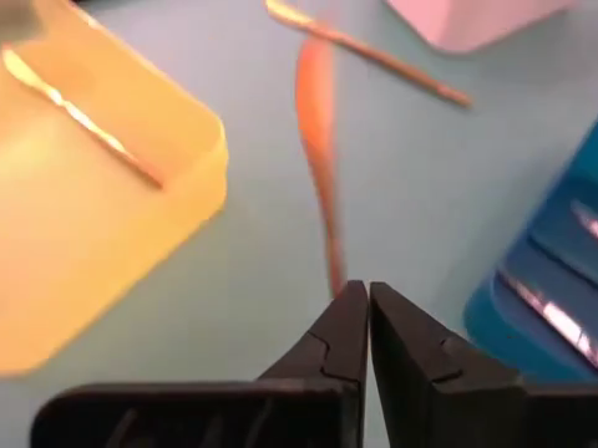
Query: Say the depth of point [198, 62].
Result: approx. 34.0 cm
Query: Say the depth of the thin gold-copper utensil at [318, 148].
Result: approx. 30.4 cm
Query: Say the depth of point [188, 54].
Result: approx. 34.4 cm
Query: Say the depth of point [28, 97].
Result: approx. 32.1 cm
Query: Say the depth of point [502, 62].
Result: approx. 34.9 cm
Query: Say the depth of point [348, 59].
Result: approx. 34.6 cm
